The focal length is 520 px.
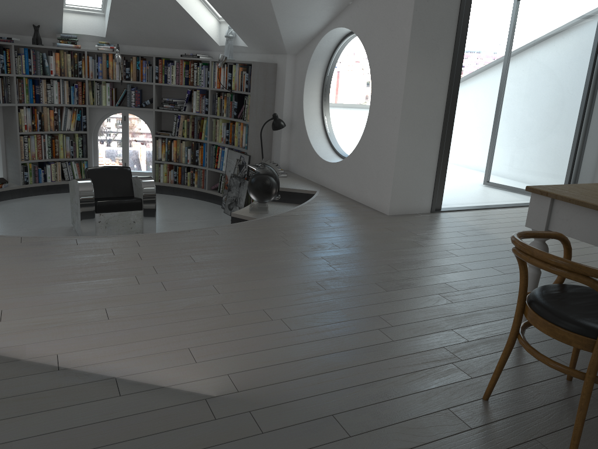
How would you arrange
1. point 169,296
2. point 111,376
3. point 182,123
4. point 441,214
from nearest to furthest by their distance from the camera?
point 111,376 < point 169,296 < point 441,214 < point 182,123

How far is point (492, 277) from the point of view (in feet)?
11.6

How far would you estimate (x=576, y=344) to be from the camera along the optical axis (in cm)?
179

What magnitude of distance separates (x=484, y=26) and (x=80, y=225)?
686 inches

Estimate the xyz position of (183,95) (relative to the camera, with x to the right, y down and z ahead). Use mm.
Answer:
(-1763, -1722, 7873)

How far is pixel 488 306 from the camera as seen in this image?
10.1 ft

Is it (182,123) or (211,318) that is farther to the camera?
(182,123)

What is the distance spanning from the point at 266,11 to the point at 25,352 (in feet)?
14.2

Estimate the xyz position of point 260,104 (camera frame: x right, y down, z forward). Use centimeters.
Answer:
(-50, -136, 678)

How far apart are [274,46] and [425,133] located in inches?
99.8

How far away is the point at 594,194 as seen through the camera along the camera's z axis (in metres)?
2.44

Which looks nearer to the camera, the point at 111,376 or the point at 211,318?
the point at 111,376

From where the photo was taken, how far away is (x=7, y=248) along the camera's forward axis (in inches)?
134

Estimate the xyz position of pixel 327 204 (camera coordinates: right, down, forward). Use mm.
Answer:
(286, -47, 5226)

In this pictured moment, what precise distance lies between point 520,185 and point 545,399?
83.9ft

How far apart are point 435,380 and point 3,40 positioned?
6.85 metres

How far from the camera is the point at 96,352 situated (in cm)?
227

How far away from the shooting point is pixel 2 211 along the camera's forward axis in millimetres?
6505

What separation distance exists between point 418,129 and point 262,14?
2.21 meters

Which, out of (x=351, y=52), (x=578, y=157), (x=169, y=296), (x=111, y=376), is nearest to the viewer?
(x=111, y=376)

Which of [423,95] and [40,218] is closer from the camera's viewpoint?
[423,95]

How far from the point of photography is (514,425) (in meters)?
2.00

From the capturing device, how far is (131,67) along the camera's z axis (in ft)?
24.8
